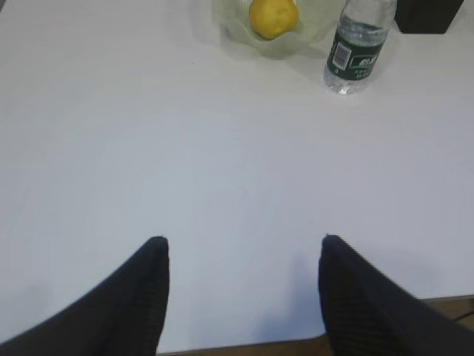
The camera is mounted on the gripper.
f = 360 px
Work out how far left or right the bottle is from the claw.
(a) right: 14 cm
(b) left: 14 cm
a
how far is the bottle in front of gripper along the direction its pointing
(a) 34 cm
(b) 61 cm
(c) 19 cm
a
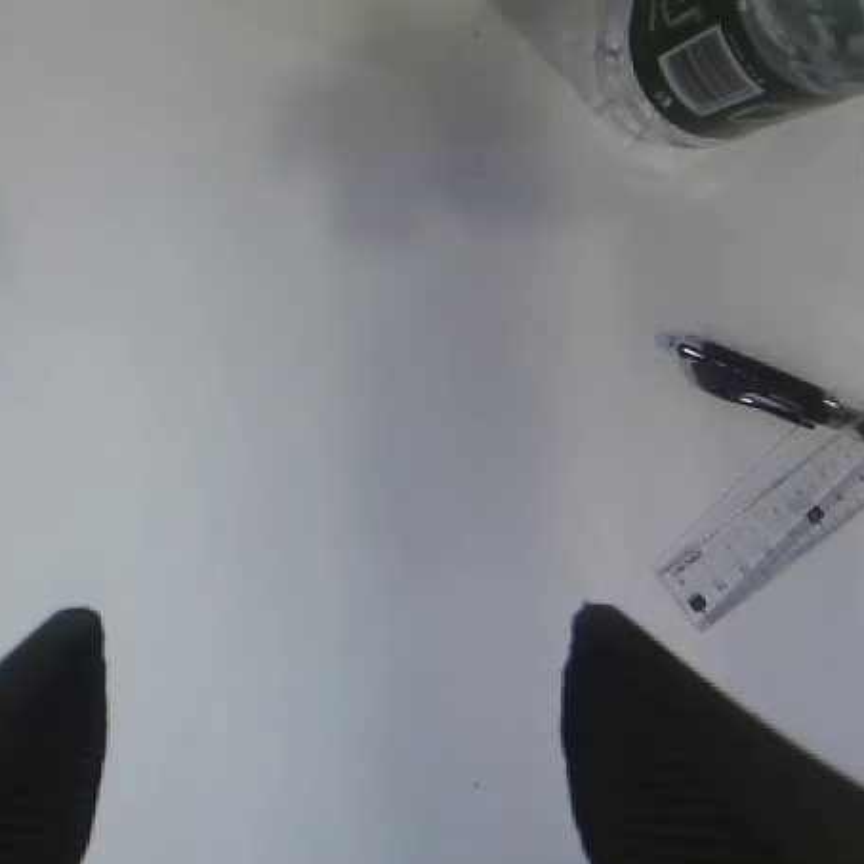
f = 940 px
Work out how far left or right the barcode is from the claw.
(a) right: 10 cm
(b) left: 10 cm
a
how far is the barcode in front of gripper along the direction its pointing
(a) 29 cm
(b) 17 cm
b
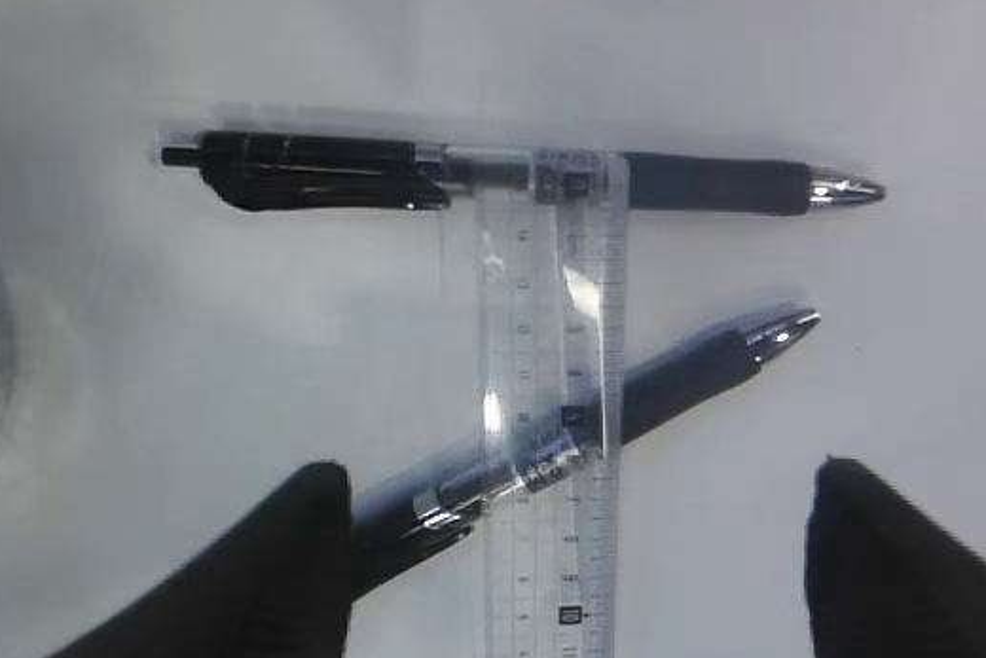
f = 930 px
Work out how far left or right the pen at 262,171 is from the claw.
(a) right: 6 cm
(b) left: 6 cm
b
how far is the pen at 262,171 in front of gripper along the direction its pointing
(a) 13 cm
(b) 21 cm
(c) 8 cm
c
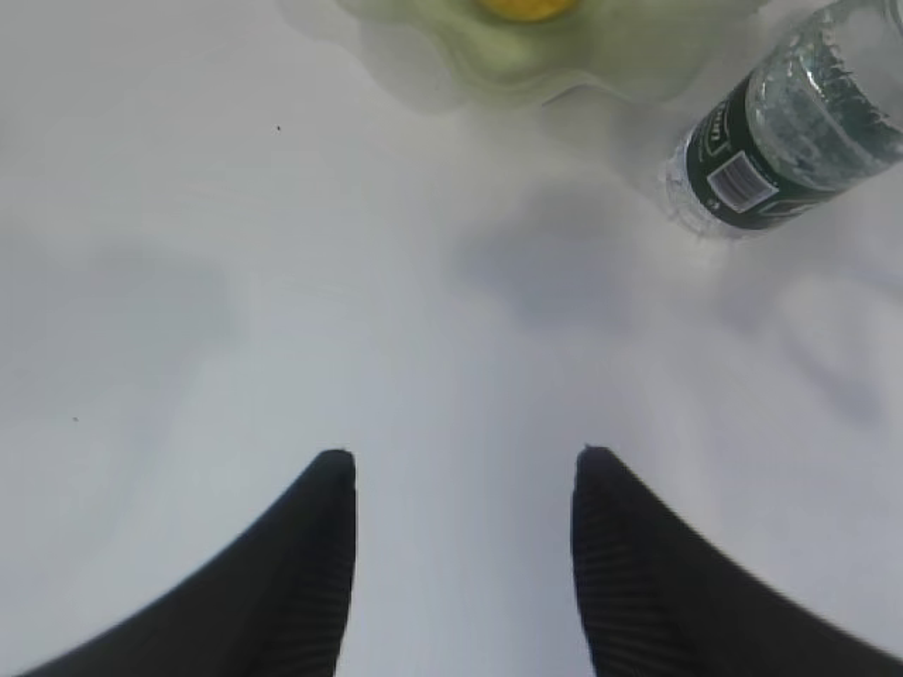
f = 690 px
Work out how far left or right the bottle at 810,126 is from the claw.
(a) left: 12 cm
(b) right: 12 cm
b
how far is the bottle at 810,126 in front of gripper along the direction its pointing
(a) 10 cm
(b) 14 cm
b
